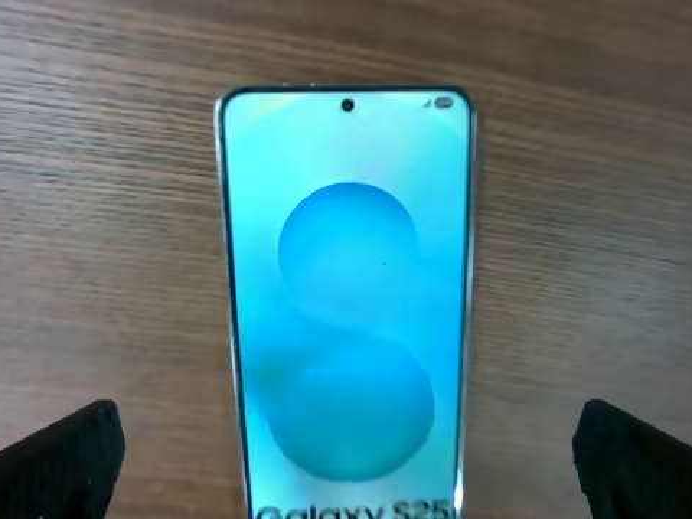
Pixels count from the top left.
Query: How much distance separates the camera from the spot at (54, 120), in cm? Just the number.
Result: 13.2
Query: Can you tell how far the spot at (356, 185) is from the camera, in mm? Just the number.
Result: 132
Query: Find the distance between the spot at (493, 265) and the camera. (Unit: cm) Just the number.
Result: 14.9
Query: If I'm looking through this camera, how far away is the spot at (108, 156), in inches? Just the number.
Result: 5.3
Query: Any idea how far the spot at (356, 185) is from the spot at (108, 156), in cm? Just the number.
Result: 7.2
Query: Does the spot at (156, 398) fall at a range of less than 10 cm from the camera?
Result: No.
